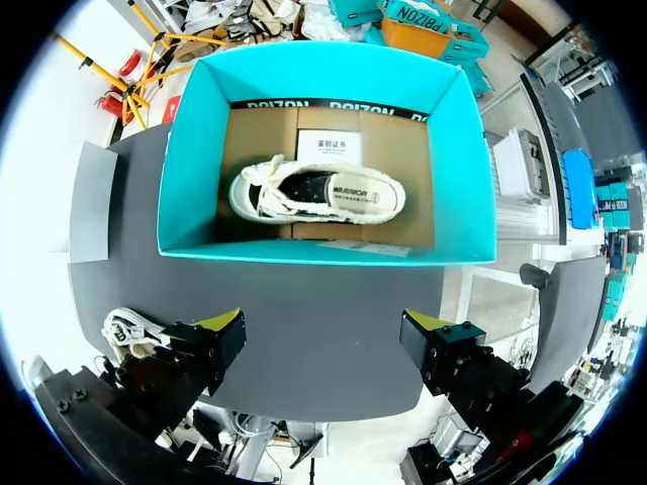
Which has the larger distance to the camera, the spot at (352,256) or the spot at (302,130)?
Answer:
the spot at (302,130)
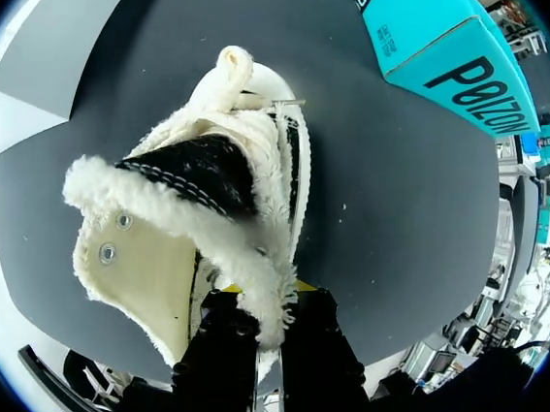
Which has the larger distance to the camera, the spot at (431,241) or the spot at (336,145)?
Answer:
the spot at (431,241)
